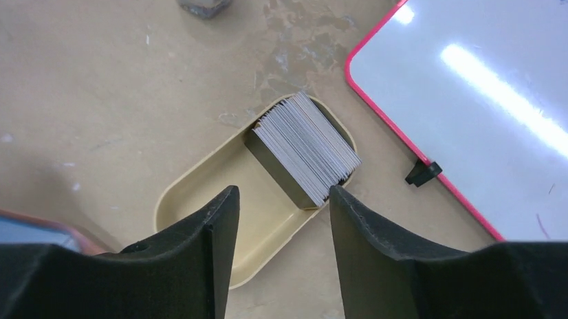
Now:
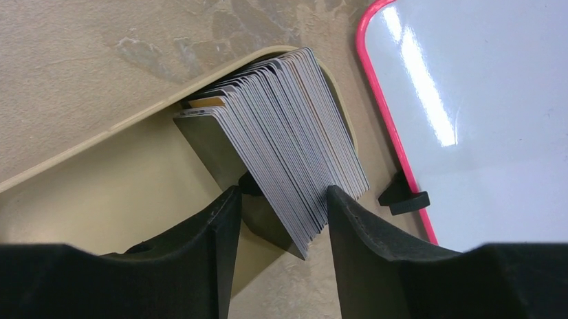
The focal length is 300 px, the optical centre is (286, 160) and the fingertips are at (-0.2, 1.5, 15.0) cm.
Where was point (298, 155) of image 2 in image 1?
[307, 147]
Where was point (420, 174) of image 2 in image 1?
[428, 151]
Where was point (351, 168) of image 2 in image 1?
[344, 151]
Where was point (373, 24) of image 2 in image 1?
[352, 64]
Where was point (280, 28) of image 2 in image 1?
[299, 87]
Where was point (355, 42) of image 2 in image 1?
[347, 79]
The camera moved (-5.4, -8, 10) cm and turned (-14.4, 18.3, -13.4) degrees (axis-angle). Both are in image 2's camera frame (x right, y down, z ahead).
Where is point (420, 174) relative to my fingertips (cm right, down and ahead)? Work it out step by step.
In image 1: (428, 151)
Lens distortion: small
Corrected for the turn = (428, 151) rotated by (14.4, -18.3, 13.4) degrees = (332, 99)
Disparity in x = 332 - 420 = -88 px
Pixels from centre = 332 - 286 = 46 px
Depth = (focal length * move right - pixels from centre * move ahead) / disparity = (300 * (-5.4) - 46 * 10) / (-88) = (-1620 - 460) / (-88) = -2080 / (-88) = 23.6 cm
Right of the camera = (x - centre x) * depth / focal length = (420 - 286) * 23.6 / 300 = 10.5 cm
Down from the camera = (y - centre y) * depth / focal length = (174 - 160) * 23.6 / 300 = 1.1 cm
Offset = (right, down, depth) - fingertips = (10.5, 1.1, 23.6) - (-0.2, 1.5, 15.0) = (10.7, -0.4, 8.6) cm
Would the fingertips close on that exact spot? no
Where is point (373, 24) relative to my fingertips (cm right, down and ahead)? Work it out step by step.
In image 1: (352, 64)
Lens distortion: small
Corrected for the turn = (352, 64) rotated by (14.4, -18.3, 13.4) degrees = (289, -15)
Disparity in x = 289 - 373 = -84 px
Pixels from centre = 289 - 286 = 3 px
Depth = (focal length * move right - pixels from centre * move ahead) / disparity = (300 * (-5.4) - 3 * 10) / (-84) = (-1620 - 30) / (-84) = -1650 / (-84) = 19.6 cm
Right of the camera = (x - centre x) * depth / focal length = (373 - 286) * 19.6 / 300 = 5.7 cm
Down from the camera = (y - centre y) * depth / focal length = (24 - 160) * 19.6 / 300 = -8.9 cm
Offset = (right, down, depth) - fingertips = (5.7, -8.9, 19.6) - (-0.2, 1.5, 15.0) = (5.9, -10.4, 4.6) cm
Would the fingertips close on that exact spot? no
